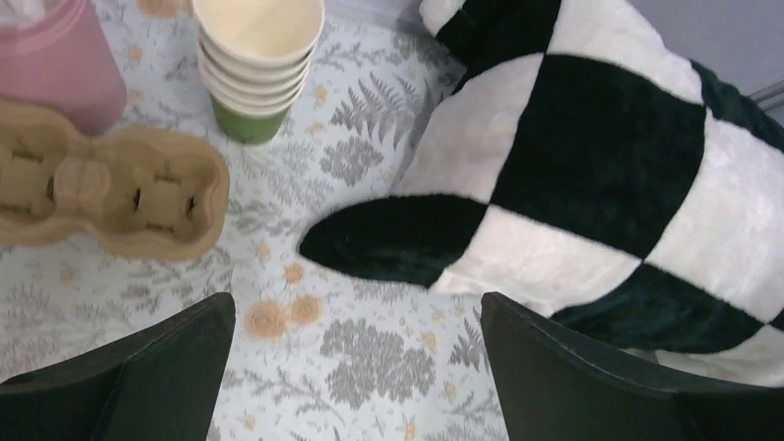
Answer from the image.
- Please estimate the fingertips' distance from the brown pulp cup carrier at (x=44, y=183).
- about 34.1 cm
